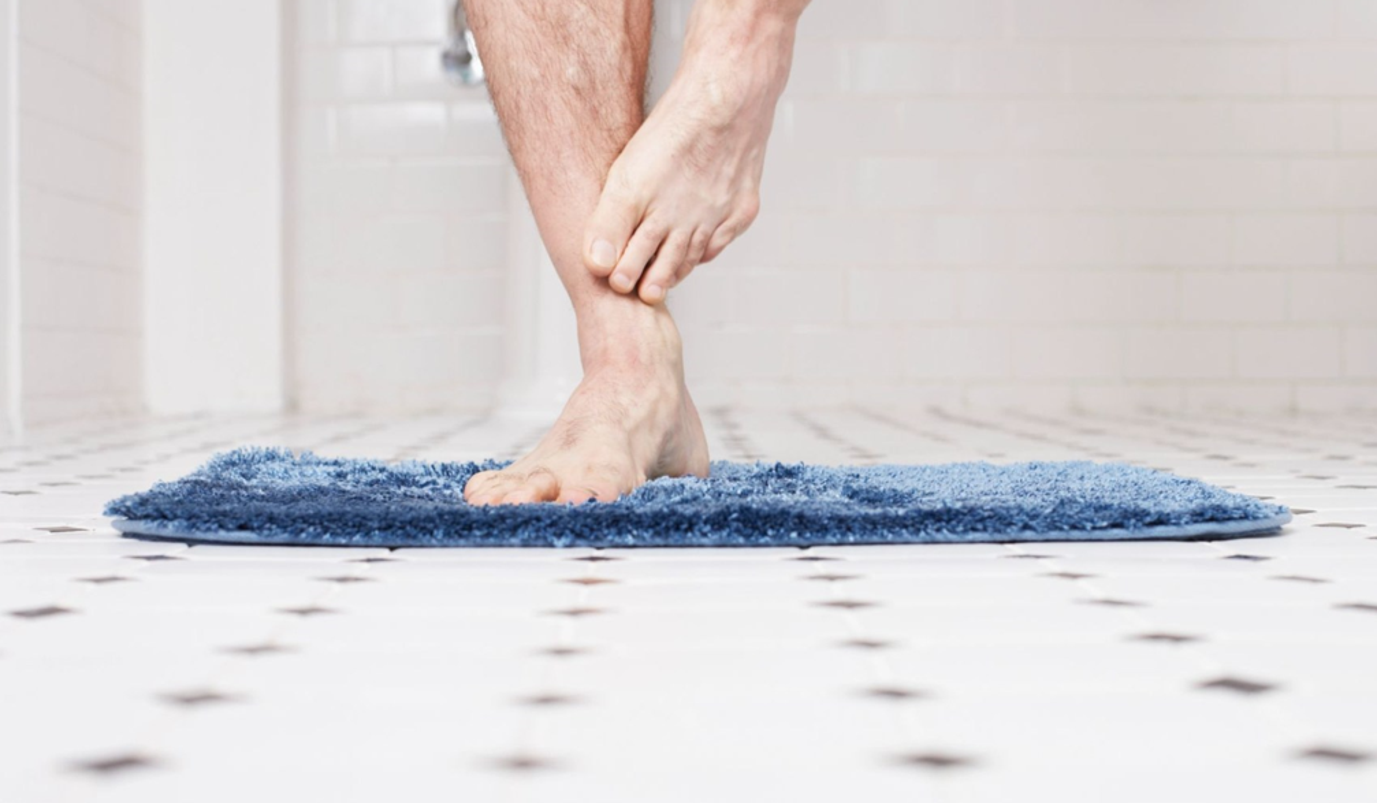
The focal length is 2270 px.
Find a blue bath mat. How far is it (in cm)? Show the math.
Position in the image: (692, 506)
Edges: (114, 506), (1287, 515)
Apparent size = √((1287 - 114)² + (515 - 506)²) = 1173 px
Physical size ≈ 78.0 cm
Distance from the camera = focal length · physical size / apparent size = 2270 · 78.0 / 1173 = 150.9 cm
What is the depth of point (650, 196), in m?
1.634
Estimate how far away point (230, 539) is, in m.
1.464
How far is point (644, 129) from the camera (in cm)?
165.5
